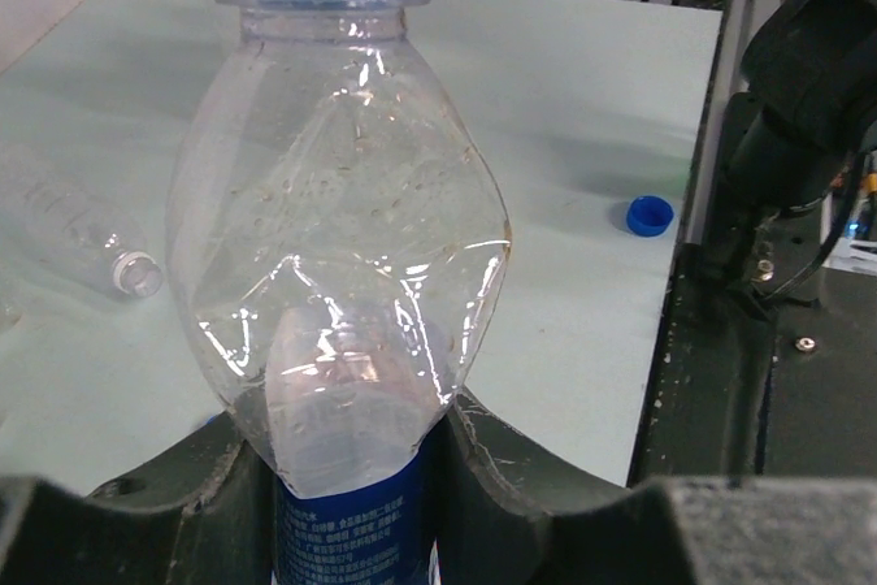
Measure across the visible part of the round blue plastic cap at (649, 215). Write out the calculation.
Actual size ≈ 3.3 cm
Opposite edges: (626, 215), (673, 215)
Size in the image = 673 − 626 = 47 px
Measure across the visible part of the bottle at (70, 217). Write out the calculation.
Actual size ≈ 6.3 cm
Opposite edges: (43, 257), (87, 192)
Size in the image = √((87 − 43)² + (257 − 192)²) = 78 px
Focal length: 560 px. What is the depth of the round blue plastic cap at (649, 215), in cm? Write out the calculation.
Depth = focal length × actual size / size in the image = 560 × 3.3 / 47 = 39.3 cm
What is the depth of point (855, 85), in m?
0.286
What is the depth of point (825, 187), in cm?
36.1
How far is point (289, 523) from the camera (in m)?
0.098
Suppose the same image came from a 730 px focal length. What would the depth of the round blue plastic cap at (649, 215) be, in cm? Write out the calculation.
Depth = focal length × actual size / size in the image = 730 × 3.3 / 47 = 51.3 cm
